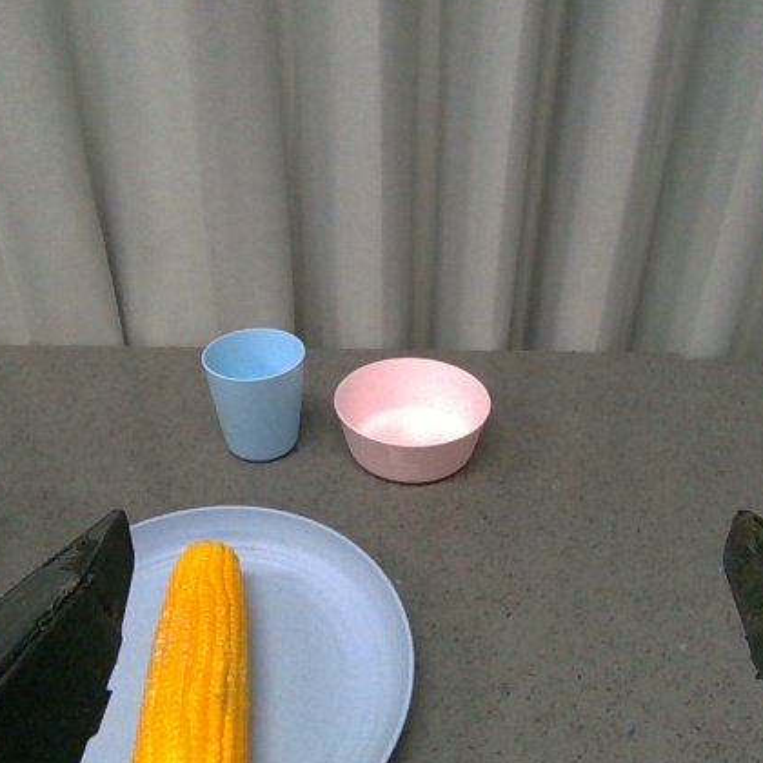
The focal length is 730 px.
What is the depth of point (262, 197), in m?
0.647
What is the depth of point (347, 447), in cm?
58.2
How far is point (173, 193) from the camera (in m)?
0.648
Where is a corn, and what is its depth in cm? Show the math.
Position in the image: (191, 669)
Opposite edges: (149, 666), (249, 669)
Size in the image = sqrt((249 - 149)^2 + (669 - 666)^2) = 100 px
Real size: about 4.9 cm
Distance = focal length * real size / size in the image = 730 * 4.9 / 100 = 35.8 cm
